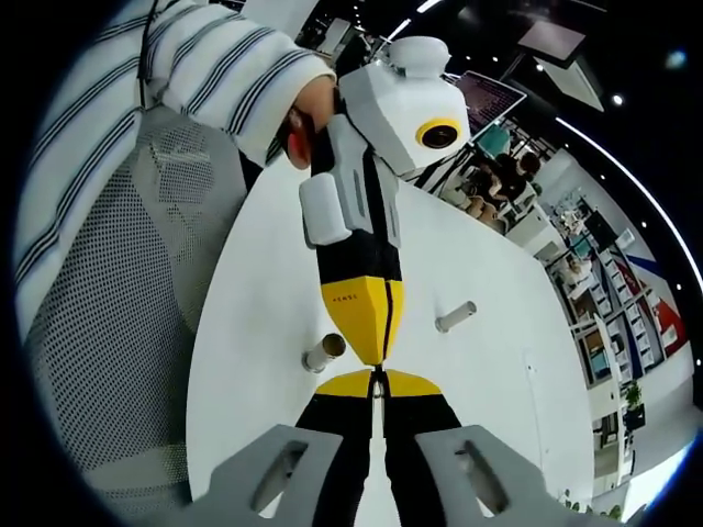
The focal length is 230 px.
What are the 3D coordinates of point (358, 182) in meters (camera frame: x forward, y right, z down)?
(0.111, -0.004, -0.043)

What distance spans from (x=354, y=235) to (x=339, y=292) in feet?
0.09

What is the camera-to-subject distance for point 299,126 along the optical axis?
12.7cm

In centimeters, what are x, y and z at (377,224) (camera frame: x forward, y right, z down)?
(14.3, 0.7, -2.7)

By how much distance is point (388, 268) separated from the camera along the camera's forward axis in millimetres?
135

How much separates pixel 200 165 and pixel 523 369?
0.64 metres

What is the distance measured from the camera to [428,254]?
426 mm

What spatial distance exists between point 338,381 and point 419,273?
0.30 m

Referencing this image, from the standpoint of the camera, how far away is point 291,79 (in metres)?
0.10

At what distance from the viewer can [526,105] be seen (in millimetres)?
1078

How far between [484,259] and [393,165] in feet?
1.61

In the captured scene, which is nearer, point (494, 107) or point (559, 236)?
point (494, 107)

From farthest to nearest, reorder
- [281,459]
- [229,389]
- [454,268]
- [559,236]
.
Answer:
[559,236] > [454,268] > [229,389] > [281,459]

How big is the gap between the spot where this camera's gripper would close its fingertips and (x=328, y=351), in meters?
0.06

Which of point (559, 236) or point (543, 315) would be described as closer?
point (543, 315)

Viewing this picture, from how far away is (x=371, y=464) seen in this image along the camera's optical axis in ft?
0.57

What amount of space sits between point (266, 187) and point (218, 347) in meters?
0.25

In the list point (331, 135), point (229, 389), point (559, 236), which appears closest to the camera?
point (331, 135)

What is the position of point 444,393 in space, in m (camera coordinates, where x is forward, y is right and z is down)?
(0.264, 0.102, 0.165)

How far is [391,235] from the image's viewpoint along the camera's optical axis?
146 millimetres

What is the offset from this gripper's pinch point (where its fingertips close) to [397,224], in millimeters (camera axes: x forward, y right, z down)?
(35, 17, -93)

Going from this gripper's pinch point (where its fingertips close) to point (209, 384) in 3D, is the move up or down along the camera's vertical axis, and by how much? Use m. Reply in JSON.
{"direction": "down", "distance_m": 0.042}

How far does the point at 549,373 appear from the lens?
42.7cm

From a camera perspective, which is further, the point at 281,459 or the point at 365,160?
the point at 365,160

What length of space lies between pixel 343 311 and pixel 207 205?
0.23 metres

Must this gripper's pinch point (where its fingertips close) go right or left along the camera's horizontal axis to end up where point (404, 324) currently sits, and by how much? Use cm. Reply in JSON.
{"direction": "right", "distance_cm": 4.7}

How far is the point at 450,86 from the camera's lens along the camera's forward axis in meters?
0.09
